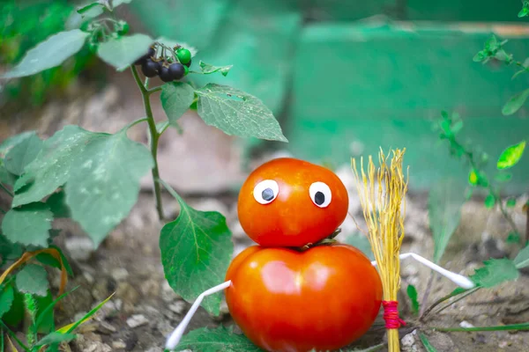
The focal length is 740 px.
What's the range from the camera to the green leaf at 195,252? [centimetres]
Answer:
42.4
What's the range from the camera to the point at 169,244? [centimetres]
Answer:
42.0
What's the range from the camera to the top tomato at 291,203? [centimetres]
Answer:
40.2
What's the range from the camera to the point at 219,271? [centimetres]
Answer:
42.7
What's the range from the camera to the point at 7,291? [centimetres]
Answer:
41.3
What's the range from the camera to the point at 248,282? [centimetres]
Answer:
39.6
